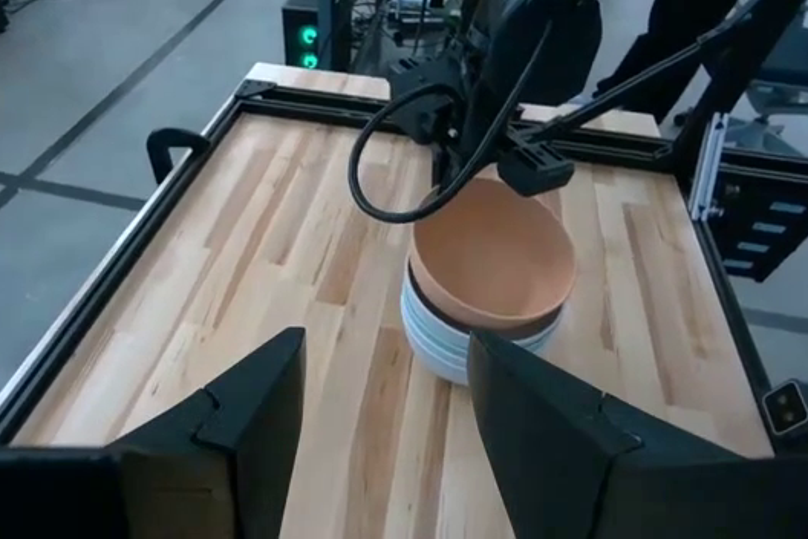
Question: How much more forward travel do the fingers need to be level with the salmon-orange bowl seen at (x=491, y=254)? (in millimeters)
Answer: Approx. 338 millimeters.

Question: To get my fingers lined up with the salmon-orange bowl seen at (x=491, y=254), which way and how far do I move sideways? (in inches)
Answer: 4.7 inches to the right.

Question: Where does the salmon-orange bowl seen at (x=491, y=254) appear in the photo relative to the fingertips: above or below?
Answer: Above.

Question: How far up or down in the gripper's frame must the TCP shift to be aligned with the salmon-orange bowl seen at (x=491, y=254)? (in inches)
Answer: 3.5 inches down.

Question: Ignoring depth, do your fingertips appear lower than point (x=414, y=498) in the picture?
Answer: No.

